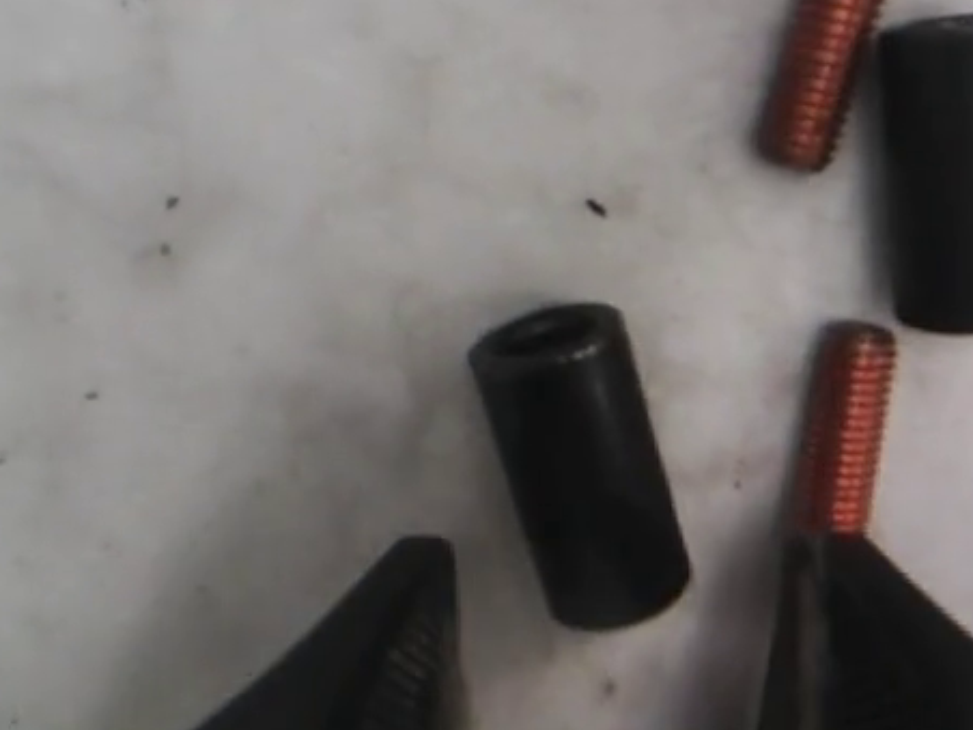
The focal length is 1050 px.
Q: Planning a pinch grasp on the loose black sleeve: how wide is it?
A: roughly 17 millimetres
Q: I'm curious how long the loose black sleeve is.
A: roughly 39 millimetres
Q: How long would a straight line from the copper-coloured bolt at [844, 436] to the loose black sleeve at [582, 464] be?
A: roughly 35 millimetres
